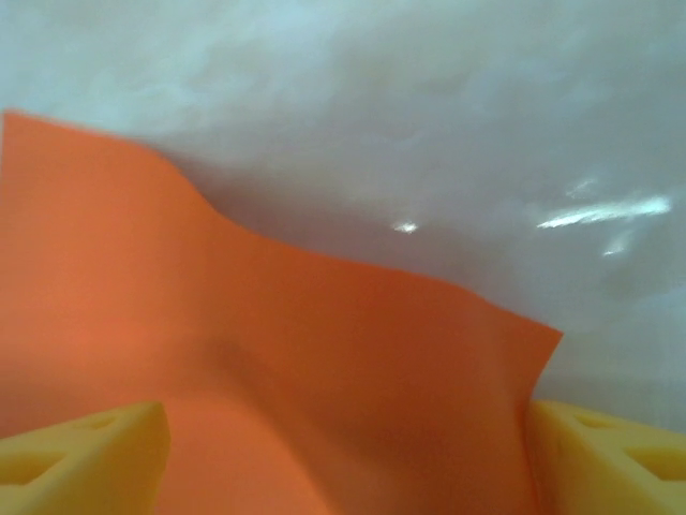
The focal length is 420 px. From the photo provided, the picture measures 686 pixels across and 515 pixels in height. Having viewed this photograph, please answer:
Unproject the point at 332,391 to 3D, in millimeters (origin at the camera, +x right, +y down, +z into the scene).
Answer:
(-3, 31, 102)

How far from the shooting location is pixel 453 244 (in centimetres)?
9.2

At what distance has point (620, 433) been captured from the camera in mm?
73

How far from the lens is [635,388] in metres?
0.09

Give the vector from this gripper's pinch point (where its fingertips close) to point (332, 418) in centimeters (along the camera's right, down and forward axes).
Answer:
(-0.3, 0.3, 1.0)

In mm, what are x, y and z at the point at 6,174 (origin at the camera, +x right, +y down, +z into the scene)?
(-97, -25, 121)

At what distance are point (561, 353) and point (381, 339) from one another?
0.04 metres

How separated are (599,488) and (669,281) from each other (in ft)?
0.14

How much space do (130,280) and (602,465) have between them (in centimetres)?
11.4

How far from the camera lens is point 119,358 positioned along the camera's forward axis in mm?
119

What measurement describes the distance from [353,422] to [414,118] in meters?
0.07

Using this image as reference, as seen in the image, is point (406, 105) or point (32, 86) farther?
point (32, 86)

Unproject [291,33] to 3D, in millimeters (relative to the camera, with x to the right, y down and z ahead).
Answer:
(-12, -52, 95)

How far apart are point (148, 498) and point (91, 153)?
0.286 ft

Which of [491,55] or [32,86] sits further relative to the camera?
[32,86]

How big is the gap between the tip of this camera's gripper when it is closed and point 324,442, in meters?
0.02

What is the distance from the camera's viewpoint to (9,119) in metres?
0.12

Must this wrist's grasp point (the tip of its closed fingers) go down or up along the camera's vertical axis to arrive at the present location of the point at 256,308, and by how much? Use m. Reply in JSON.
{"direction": "up", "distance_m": 0.024}

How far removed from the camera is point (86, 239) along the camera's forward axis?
0.384 feet

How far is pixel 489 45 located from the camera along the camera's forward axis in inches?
3.37

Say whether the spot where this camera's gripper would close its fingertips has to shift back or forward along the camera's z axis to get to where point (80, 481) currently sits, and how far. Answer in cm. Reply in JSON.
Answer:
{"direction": "back", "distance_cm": 2.8}

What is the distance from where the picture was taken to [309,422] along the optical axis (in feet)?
0.34

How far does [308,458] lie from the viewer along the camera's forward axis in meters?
0.11

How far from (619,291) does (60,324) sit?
0.14 m
